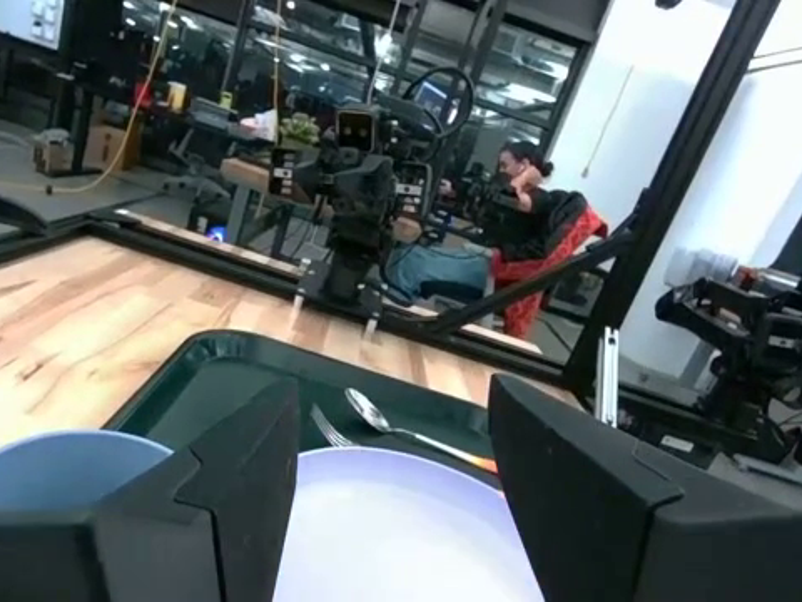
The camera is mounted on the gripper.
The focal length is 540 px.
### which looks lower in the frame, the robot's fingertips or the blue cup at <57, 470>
The blue cup at <57, 470> is lower in the frame.

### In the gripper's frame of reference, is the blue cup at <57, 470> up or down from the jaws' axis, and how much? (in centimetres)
You'd move 6.9 cm down.

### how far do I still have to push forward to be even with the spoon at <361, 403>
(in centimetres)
Still 35.2 cm.

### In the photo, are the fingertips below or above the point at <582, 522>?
In the photo, the fingertips are above the point at <582, 522>.

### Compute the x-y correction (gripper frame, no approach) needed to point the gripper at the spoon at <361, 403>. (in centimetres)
It's 0.6 cm right and 20.5 cm down.

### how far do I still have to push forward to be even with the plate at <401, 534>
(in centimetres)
Still 19.5 cm.

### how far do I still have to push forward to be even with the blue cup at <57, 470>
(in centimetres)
Still 6.9 cm.

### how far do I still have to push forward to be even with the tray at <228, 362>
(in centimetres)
Still 38.3 cm.

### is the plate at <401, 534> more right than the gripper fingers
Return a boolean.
true

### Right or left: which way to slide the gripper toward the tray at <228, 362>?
Left, that's it.

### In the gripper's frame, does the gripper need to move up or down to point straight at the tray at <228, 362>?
Shift down.

